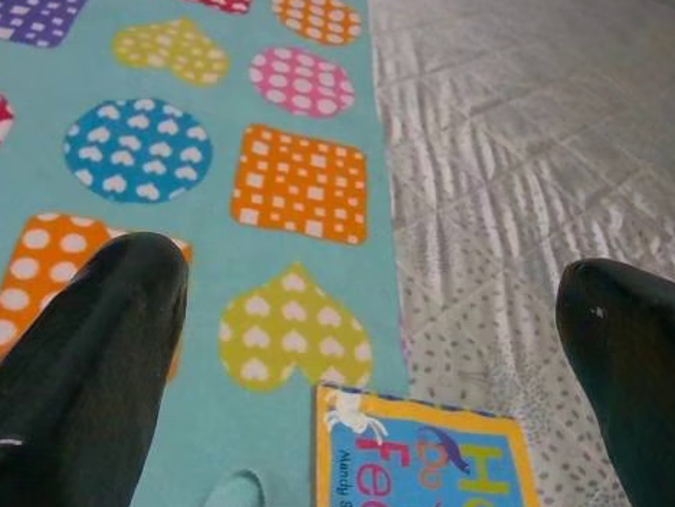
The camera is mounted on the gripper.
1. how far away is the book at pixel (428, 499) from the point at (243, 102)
Roughly 17.0 inches
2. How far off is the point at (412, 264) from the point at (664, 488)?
Roughly 19.6 inches
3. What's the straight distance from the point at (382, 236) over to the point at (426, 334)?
Roughly 4.3 inches
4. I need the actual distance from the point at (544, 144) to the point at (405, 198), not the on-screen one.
Roughly 10.9 inches
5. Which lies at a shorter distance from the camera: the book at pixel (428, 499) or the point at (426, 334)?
The book at pixel (428, 499)
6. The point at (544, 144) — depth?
Roughly 31.1 inches
